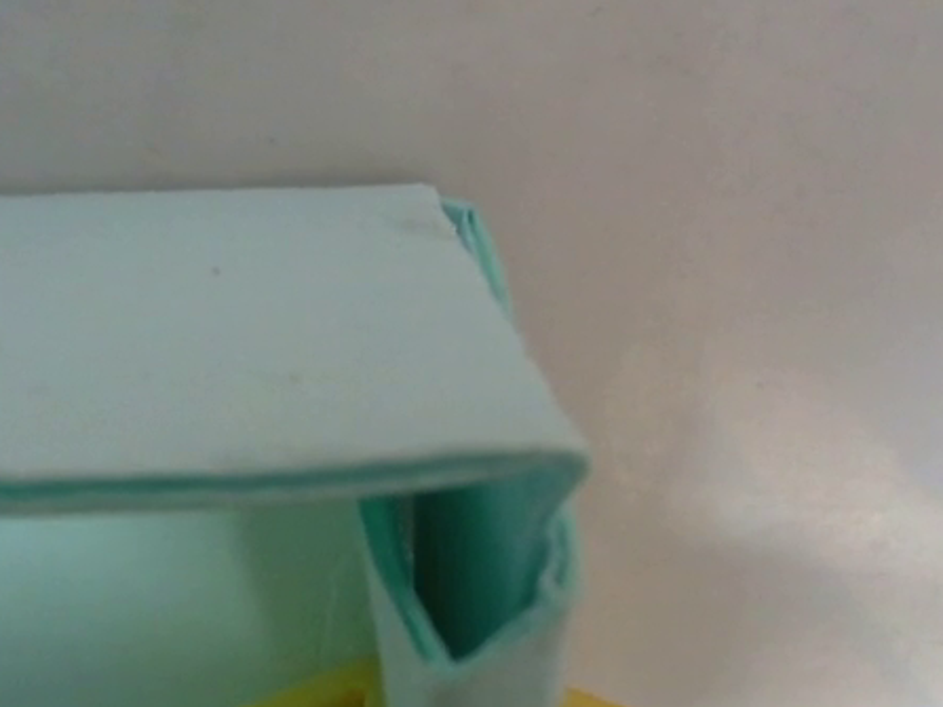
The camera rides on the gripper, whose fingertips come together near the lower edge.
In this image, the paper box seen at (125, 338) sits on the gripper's left.
